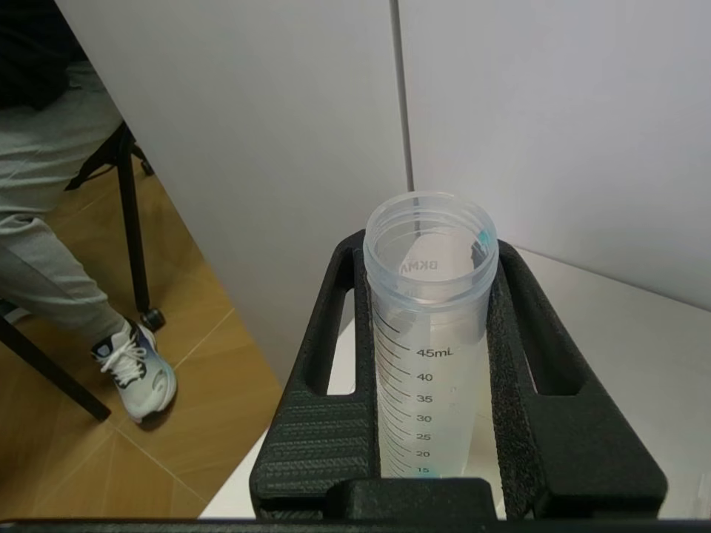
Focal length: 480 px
Operator: Guess how far point (198, 405) is from the lens. [millimetres] Use a full sentence.
Robot: Point (198, 405) has a depth from the camera of 1201 mm.
Operator: Guess how far point (307, 67) is from the lens. [millimetres] Use a full sentence.
Robot: Point (307, 67) has a depth from the camera of 344 mm.
Operator: Guess how far point (371, 143) is from the lens. [millimetres] Use a full sentence.
Robot: Point (371, 143) has a depth from the camera of 356 mm.
Operator: Guess how far point (498, 163) is from the lens. [millimetres] Use a full sentence.
Robot: Point (498, 163) has a depth from the camera of 295 mm.
Operator: Guess how far point (190, 394) is from the lens. [millimetres] Use a full sentence.
Robot: Point (190, 394) has a depth from the camera of 1225 mm.
Operator: Guess how far point (160, 213) is from the lens. [millimetres] Use a full sentence.
Robot: Point (160, 213) has a depth from the camera of 1752 mm.
